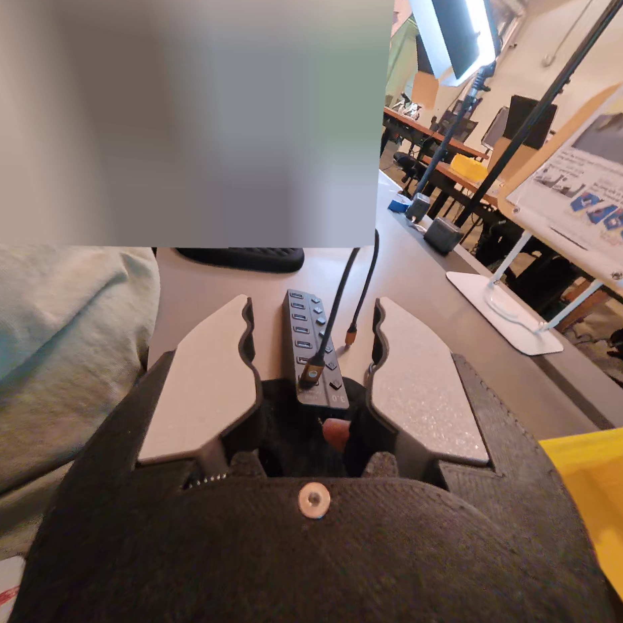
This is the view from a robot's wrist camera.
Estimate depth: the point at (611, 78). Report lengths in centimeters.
328.0
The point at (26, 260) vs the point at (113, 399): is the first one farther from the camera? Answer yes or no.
no
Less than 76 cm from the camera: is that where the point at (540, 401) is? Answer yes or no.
yes
